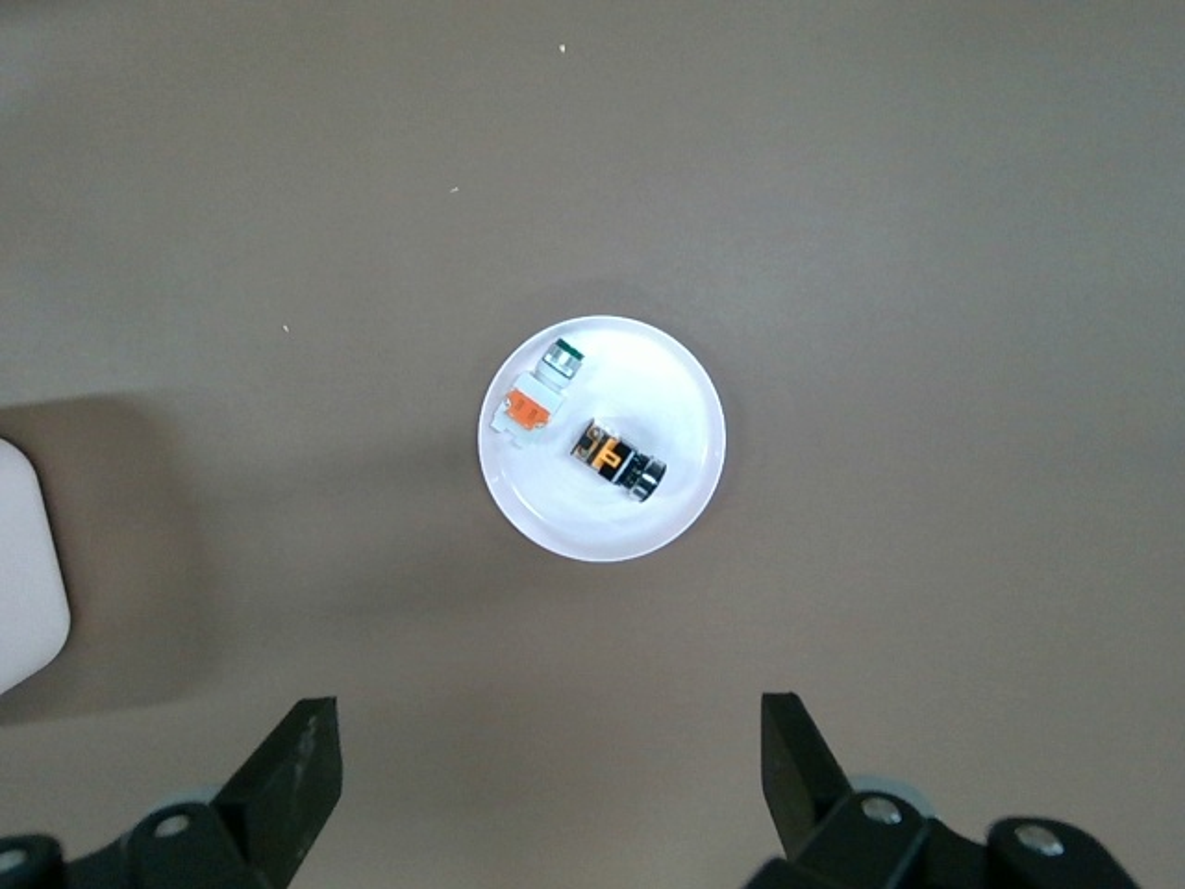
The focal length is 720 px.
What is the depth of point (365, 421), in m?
0.56
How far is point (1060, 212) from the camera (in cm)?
52.3
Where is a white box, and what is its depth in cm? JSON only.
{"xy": [23, 556], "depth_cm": 53.1}
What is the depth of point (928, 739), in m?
0.57
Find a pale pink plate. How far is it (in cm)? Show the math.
Pixel: (593, 523)
Opposite edges: (514, 351), (690, 527)
Size in pixels = √((690 - 514)² + (527 - 351)²) = 249 px
Physical size ≈ 18.7 cm
Depth = focal length · physical size / size in pixels = 720 · 18.7 / 249 = 54.1 cm
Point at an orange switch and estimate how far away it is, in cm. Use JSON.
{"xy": [617, 460], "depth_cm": 51.9}
